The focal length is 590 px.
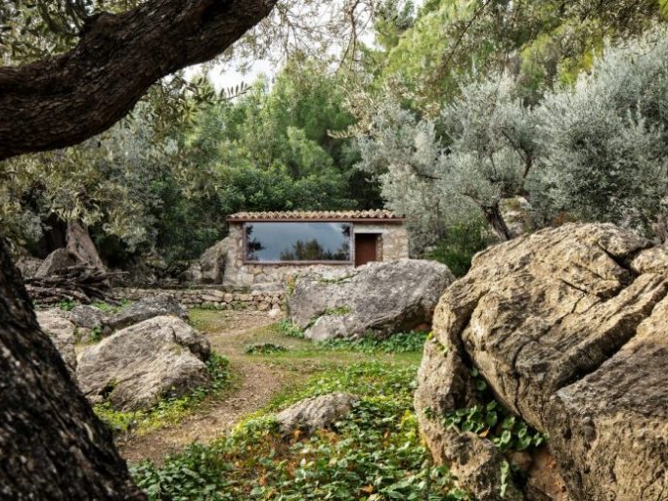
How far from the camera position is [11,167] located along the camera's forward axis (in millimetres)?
8768

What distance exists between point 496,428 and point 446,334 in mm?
970

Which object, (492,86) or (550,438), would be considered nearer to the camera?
(550,438)

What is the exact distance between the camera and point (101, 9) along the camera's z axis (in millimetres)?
6761

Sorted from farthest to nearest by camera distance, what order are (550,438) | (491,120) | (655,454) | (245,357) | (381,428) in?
(491,120)
(245,357)
(381,428)
(550,438)
(655,454)

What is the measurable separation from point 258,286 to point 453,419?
1939cm

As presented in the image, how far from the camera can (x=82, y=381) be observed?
9.70m

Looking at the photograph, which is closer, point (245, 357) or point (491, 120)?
point (245, 357)

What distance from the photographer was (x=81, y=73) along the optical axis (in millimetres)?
4259

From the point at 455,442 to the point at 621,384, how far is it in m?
1.67

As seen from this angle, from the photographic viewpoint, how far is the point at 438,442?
526 cm

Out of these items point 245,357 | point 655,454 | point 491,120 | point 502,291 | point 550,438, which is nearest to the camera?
point 655,454

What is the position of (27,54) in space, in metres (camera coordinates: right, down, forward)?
(-3.49, -2.24, 6.64)

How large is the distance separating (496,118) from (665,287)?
15.9 metres

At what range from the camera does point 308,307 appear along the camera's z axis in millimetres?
16097

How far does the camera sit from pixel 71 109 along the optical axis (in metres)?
4.28

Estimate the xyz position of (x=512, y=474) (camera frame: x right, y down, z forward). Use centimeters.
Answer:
(139, 173, 462)

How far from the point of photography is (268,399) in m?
9.55

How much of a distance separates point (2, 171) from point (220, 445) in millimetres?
4939

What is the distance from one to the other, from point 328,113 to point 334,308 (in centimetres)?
2570

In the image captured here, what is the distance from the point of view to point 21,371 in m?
1.75

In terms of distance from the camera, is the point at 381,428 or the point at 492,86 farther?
the point at 492,86

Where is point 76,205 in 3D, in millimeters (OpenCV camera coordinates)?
(-4315, -746, 9798)
